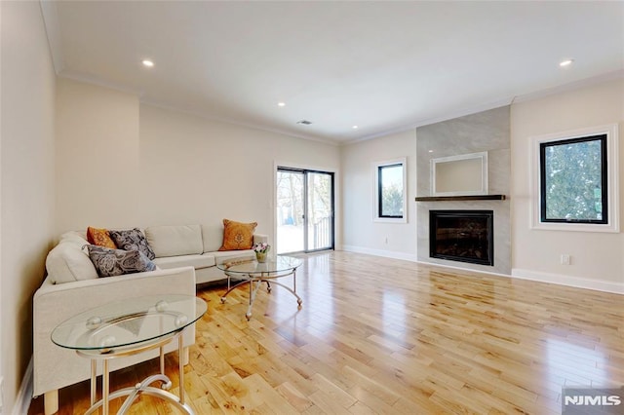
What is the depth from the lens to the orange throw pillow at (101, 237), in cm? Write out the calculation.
Edge pixels: (86, 239), (116, 245)
Physical span across the line of sight ≈ 31.8 cm
Span in the image = √((116 − 86)² + (245 − 239)²) = 31 px
Focal length ≈ 280 px
Distance from the camera = focal length × physical span / span in the image = 280 × 31.8 / 31 = 287.2 cm
